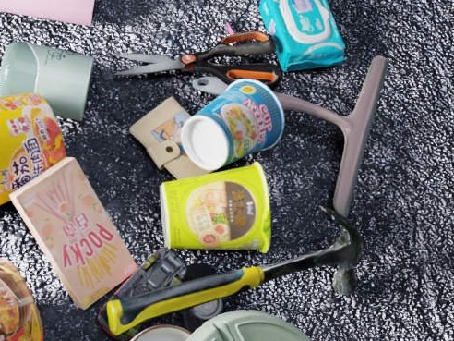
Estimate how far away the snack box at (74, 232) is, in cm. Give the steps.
Edges: (39, 175), (110, 291)
Real span ≈ 15.6 cm
Span in the image = √((110 − 39)² + (291 − 175)²) = 136 px
Focal length ≈ 850 px
Depth = focal length × real span / span in the image = 850 × 15.6 / 136 = 97.5 cm
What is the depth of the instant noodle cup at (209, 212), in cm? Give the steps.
Edges: (160, 207), (270, 207)
Real span ≈ 13.3 cm
Span in the image = 270 − 160 = 110 px
Depth = focal length × real span / span in the image = 850 × 13.3 / 110 = 102.8 cm
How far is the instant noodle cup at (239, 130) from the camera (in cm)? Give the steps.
Edges: (183, 149), (279, 101)
Real span ≈ 13.4 cm
Span in the image = √((279 − 183)² + (149 − 101)²) = 107 px
Depth = focal length × real span / span in the image = 850 × 13.4 / 107 = 106.4 cm
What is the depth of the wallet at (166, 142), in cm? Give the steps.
Edges: (152, 109), (204, 174)
Real span ≈ 10.8 cm
Span in the image = √((204 − 152)² + (174 − 109)²) = 83 px
Depth = focal length × real span / span in the image = 850 × 10.8 / 83 = 110.6 cm
